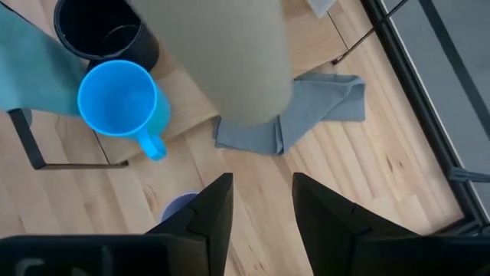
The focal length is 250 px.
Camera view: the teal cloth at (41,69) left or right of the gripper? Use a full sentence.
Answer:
Relative to the end effector, the teal cloth at (41,69) falls on the left.
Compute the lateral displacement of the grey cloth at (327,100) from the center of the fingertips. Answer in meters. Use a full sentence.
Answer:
The lateral offset of the grey cloth at (327,100) from the gripper fingertips is 0.128 meters right.
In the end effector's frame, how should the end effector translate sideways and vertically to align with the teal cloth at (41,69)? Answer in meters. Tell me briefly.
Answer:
The gripper should go 0.226 meters left and 0.033 meters up.
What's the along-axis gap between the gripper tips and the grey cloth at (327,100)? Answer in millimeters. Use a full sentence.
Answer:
Along the gripper's pointing direction, the grey cloth at (327,100) lies ahead of the fingertips by 317 millimeters.
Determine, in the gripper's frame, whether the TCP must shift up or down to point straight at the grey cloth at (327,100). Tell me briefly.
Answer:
Shift down.
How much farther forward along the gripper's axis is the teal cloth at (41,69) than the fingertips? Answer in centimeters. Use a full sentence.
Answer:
The forward offset of the teal cloth at (41,69) from the gripper's fingertips along the approach axis is 17.9 centimeters.
